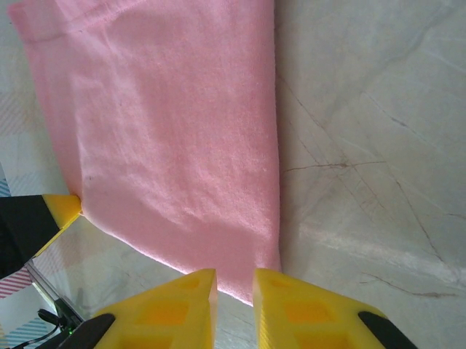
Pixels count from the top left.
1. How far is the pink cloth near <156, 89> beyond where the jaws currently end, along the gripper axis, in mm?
100 mm
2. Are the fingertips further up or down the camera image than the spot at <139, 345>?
Up
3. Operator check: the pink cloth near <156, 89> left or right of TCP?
Left
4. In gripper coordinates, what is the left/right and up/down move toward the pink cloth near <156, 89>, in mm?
44 mm to the left, 45 mm up
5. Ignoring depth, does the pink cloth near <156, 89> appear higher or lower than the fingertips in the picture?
Higher
